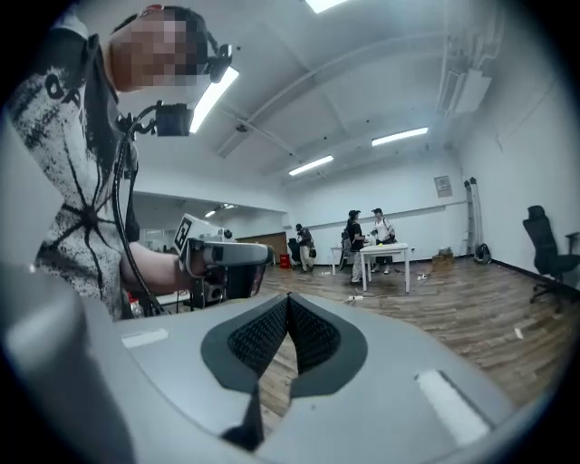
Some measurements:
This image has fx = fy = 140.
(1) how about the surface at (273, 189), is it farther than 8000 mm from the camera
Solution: nope
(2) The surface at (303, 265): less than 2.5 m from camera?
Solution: nope
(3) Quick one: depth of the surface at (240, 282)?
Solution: 21.6 cm
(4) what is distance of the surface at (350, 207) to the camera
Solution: 400.4 cm
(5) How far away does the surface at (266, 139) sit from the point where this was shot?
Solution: 299.3 cm
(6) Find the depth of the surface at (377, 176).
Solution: 350.5 cm
